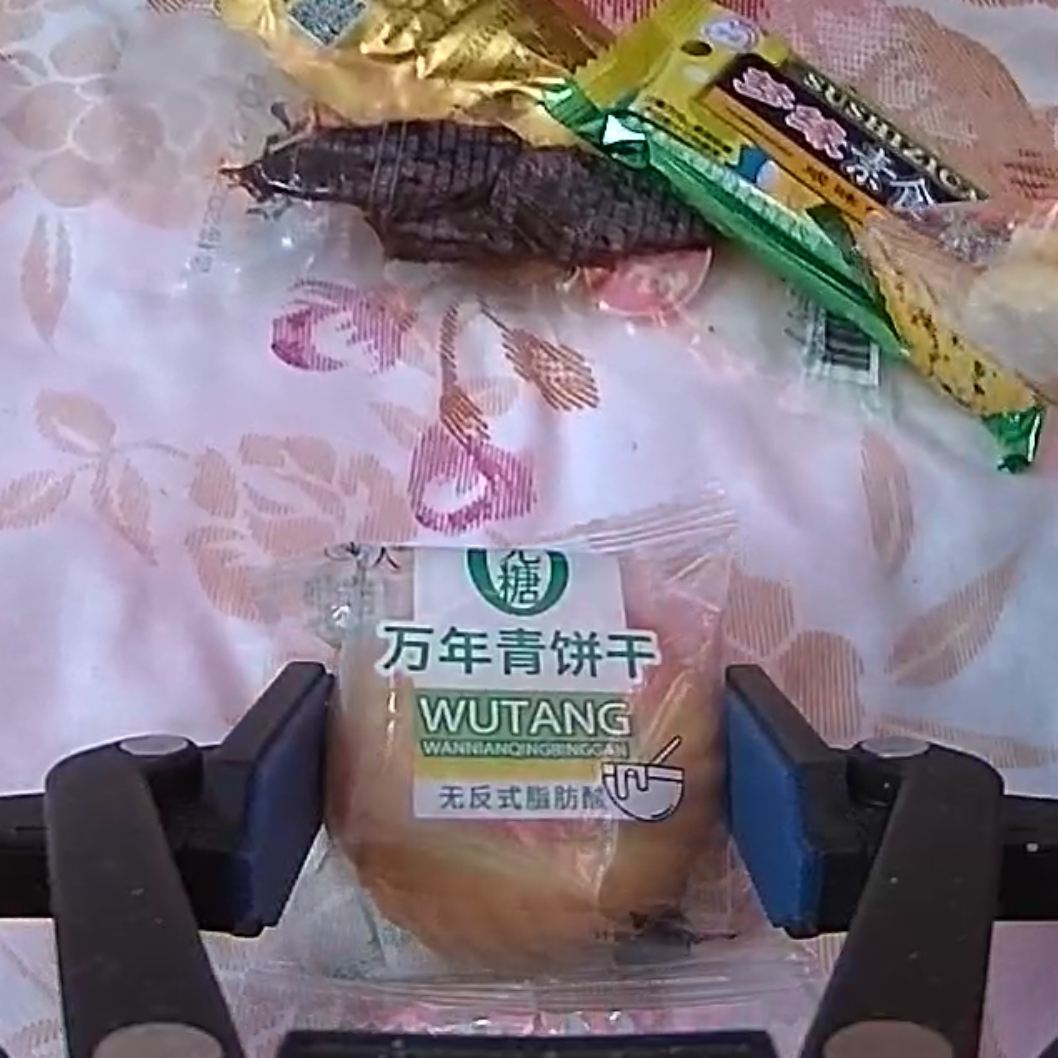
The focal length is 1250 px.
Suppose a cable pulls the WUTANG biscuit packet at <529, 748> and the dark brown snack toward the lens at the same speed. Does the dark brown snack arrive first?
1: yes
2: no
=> 2
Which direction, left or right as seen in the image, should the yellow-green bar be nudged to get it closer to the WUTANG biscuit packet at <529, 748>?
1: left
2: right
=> 1
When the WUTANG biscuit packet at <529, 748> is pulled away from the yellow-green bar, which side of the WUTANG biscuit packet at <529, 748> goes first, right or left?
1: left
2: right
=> 1
